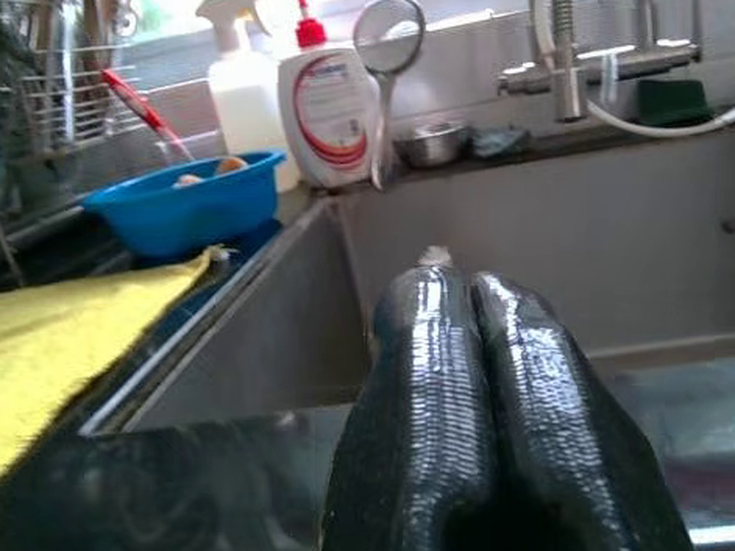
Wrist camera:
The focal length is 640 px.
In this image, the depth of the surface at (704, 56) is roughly 56.4cm.
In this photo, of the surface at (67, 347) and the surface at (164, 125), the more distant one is the surface at (164, 125).
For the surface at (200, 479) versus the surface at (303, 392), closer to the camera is the surface at (200, 479).
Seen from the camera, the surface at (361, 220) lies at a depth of 62.3cm.
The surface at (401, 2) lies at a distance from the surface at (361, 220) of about 21.3cm.
